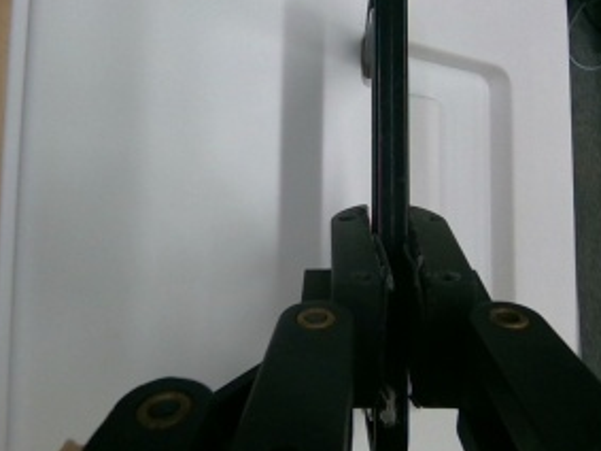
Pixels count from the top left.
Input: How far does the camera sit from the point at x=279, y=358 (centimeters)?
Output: 6.4
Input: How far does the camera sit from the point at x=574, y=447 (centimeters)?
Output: 4.6
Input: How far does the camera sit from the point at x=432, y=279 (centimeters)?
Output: 7.7
